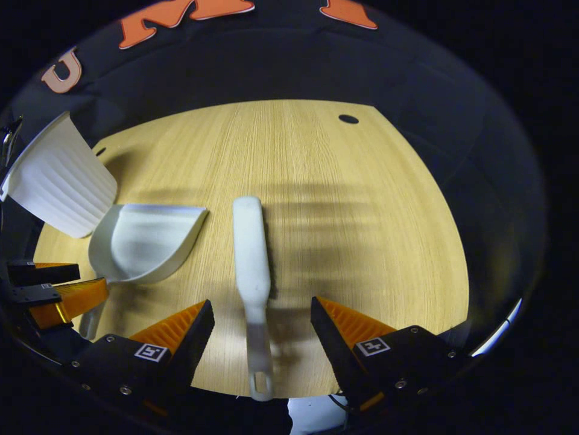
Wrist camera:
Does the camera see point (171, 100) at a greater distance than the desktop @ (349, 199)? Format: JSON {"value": true}
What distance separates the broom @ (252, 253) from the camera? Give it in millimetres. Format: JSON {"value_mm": 180}
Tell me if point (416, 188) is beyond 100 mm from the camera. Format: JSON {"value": true}
